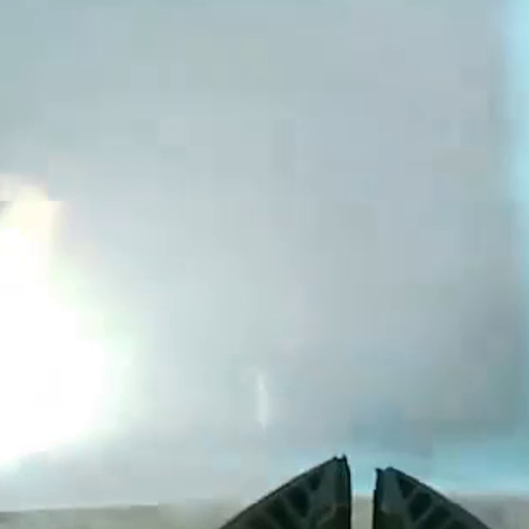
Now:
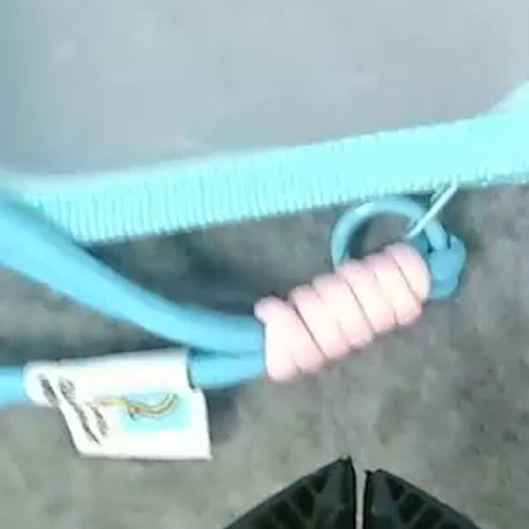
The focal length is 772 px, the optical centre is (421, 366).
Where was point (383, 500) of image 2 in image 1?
on the gripper
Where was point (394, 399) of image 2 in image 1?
hidden
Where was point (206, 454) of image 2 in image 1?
out of view
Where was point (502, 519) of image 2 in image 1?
out of view
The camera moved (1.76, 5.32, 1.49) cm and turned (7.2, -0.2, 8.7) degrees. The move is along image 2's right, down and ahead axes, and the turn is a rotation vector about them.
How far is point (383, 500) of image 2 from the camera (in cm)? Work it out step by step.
Match in image 1: it moves with the camera, so can't triangulate
Estimated depth: about 12.0 cm
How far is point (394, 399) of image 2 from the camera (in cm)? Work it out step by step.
Match in image 1: hidden, so can't triangulate
Estimated depth: about 16.6 cm
